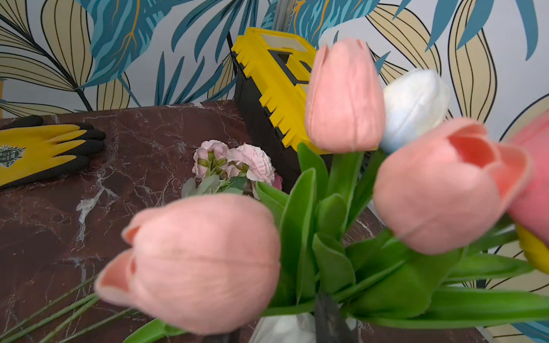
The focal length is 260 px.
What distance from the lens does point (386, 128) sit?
10.0cm

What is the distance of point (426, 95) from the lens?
3.93 inches

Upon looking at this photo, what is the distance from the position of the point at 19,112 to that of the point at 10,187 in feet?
0.78

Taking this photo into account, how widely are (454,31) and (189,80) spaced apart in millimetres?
565

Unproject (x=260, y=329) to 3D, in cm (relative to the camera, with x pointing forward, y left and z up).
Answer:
(24.2, 1.3, -13.2)

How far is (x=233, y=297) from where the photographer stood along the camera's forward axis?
0.06m

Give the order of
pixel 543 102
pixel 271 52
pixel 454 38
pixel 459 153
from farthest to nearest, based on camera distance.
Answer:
pixel 271 52 → pixel 454 38 → pixel 543 102 → pixel 459 153

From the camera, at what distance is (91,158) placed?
0.44 m

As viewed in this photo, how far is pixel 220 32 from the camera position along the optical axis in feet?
2.04

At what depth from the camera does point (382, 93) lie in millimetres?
102

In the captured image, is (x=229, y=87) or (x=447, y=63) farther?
(x=229, y=87)

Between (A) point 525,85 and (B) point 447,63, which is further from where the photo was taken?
(B) point 447,63

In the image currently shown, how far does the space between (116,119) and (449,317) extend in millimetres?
583

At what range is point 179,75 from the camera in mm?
638

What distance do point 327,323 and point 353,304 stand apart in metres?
0.06

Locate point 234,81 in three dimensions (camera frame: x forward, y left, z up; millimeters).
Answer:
(735, 113, 241)

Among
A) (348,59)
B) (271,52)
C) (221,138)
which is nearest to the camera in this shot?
(348,59)

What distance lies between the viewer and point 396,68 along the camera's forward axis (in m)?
0.47

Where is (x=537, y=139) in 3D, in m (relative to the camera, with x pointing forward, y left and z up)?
(0.068, -0.070, 0.008)

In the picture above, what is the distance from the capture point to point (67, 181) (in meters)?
0.40

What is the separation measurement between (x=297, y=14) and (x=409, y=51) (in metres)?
0.31

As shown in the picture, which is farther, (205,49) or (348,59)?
(205,49)

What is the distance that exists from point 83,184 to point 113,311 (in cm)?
19.7
